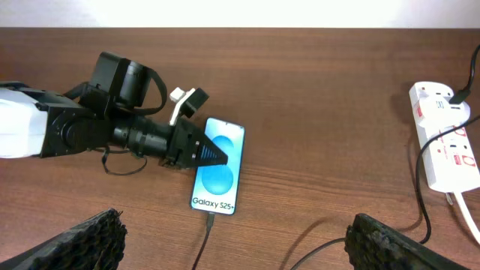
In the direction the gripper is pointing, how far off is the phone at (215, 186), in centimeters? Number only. 25.7
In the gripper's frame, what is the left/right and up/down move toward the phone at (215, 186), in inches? 1.5 to the left, then 6.8 down
